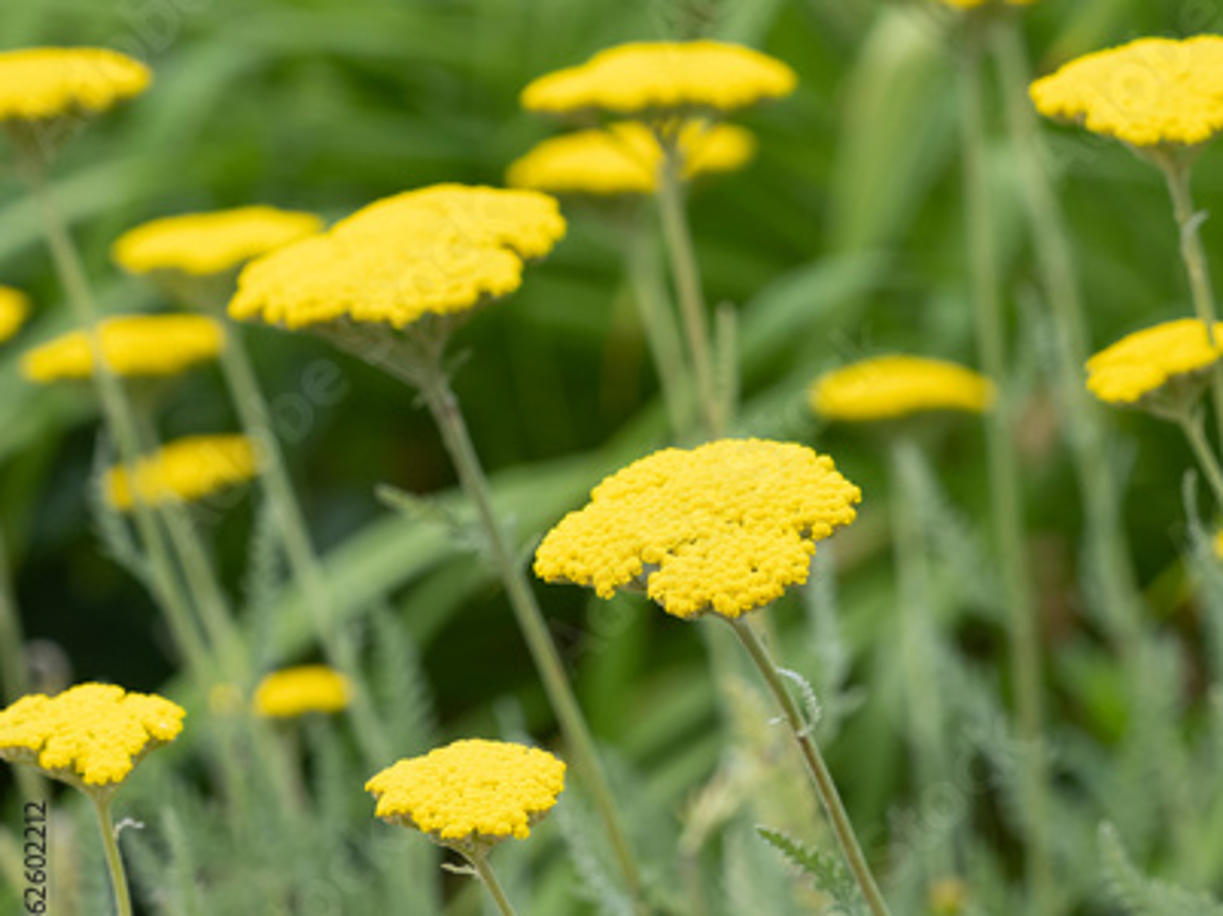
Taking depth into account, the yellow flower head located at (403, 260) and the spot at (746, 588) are 16.4cm apart.
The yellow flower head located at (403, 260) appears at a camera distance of 72.9cm.
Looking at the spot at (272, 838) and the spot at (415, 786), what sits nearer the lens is the spot at (415, 786).
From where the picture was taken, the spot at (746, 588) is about 61.1cm away.
